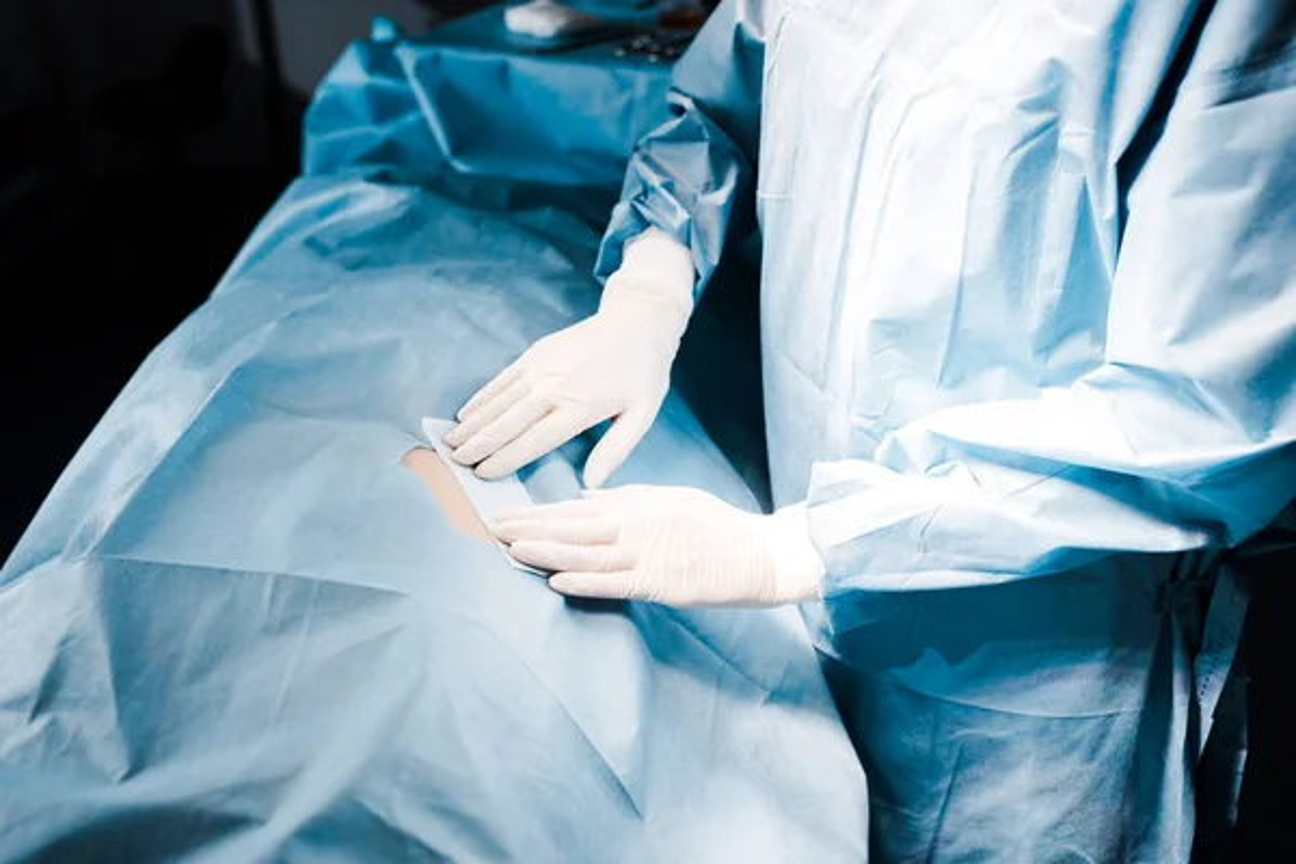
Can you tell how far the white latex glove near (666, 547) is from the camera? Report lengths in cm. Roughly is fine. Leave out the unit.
106
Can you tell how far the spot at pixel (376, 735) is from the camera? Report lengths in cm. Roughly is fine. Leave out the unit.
96
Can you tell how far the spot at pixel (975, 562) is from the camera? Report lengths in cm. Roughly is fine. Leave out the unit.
99
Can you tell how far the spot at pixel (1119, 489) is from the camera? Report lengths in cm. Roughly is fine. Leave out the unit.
98
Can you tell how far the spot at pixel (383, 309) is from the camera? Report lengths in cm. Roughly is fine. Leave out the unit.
125
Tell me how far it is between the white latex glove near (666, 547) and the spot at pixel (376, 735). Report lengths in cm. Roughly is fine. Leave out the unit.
22
